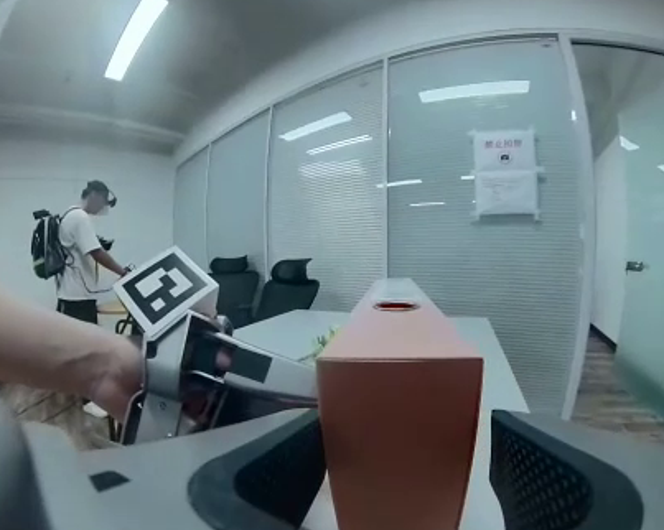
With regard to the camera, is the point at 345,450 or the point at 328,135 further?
the point at 328,135

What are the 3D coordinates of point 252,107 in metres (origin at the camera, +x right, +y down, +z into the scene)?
(-0.833, -1.530, 2.319)

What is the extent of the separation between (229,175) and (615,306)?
172.71 inches

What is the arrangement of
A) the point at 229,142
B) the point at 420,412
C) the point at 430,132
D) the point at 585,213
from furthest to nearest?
the point at 229,142
the point at 430,132
the point at 585,213
the point at 420,412

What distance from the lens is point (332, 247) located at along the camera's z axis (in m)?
1.735

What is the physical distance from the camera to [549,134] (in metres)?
0.892

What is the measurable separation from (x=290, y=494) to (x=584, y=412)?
78.65 inches

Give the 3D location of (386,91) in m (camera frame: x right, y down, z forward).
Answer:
(0.293, -1.140, 1.443)

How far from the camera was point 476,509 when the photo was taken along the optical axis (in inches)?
6.29

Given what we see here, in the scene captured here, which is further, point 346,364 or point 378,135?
point 378,135

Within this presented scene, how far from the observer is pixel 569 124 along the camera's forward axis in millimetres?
819

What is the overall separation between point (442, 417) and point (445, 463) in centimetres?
2.0

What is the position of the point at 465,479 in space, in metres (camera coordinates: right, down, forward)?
(0.043, 0.078, 0.061)

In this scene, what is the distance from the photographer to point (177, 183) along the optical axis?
3.438 meters

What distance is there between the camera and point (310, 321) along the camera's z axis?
110.8 cm

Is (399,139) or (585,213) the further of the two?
(399,139)

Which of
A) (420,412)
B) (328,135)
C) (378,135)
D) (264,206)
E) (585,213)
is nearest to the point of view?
(420,412)

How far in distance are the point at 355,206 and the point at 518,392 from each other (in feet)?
4.659

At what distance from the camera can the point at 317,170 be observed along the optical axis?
180.6 centimetres

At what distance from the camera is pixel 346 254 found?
1.660 metres

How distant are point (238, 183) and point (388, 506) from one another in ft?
8.809

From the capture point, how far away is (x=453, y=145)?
3.984 ft

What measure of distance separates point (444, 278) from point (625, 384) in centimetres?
182.4
